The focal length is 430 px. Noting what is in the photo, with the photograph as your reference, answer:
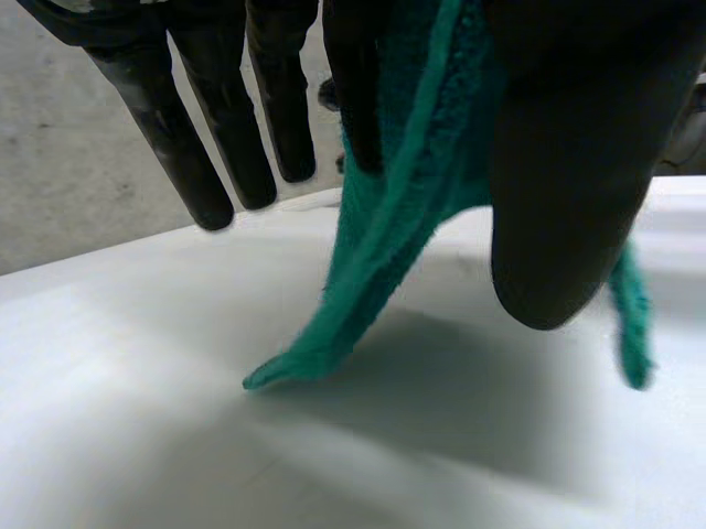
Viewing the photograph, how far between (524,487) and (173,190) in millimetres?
663

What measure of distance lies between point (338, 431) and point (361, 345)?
0.220ft

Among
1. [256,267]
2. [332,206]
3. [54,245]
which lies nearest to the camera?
[256,267]

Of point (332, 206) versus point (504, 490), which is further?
point (332, 206)

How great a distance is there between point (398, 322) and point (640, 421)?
12.5 centimetres

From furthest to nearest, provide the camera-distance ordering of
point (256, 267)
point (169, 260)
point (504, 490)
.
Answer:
point (169, 260) → point (256, 267) → point (504, 490)

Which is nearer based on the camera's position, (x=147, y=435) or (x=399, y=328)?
(x=147, y=435)

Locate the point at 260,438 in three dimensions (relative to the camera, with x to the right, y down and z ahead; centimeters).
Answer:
(-3.6, 6.5, 16.6)

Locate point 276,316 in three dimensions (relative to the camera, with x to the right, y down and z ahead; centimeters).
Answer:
(-4.9, 3.1, 27.4)

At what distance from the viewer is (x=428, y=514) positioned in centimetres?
12.6

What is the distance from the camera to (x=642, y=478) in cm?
13.0

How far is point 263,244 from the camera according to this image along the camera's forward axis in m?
0.475

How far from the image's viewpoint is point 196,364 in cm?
22.8

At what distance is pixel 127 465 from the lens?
0.159 m

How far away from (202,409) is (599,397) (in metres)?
0.164

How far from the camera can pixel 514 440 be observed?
0.496ft

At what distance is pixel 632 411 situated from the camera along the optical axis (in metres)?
0.160

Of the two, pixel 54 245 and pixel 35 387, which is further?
pixel 54 245

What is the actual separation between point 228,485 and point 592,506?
11.2cm

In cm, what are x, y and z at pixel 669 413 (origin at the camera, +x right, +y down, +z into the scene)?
(11.5, 5.3, 15.6)

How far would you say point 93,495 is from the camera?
0.146 meters

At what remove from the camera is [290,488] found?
0.140 metres

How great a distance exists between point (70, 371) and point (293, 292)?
0.468 ft
